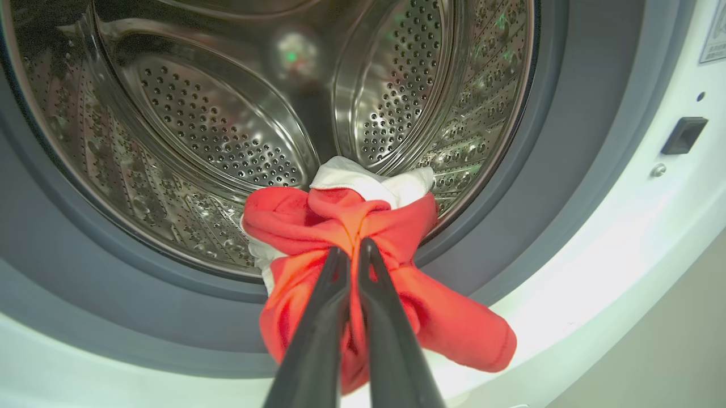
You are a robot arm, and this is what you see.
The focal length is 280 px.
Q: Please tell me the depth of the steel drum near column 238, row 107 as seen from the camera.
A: 42.0 cm.
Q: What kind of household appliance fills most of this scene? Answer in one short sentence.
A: The scene shows the open front of a front-loading washing machine or dryer.
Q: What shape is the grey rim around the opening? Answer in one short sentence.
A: The grey rim is curved like a circle or ring.
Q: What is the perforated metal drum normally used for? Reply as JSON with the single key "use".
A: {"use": "holding and tumbling laundry"}
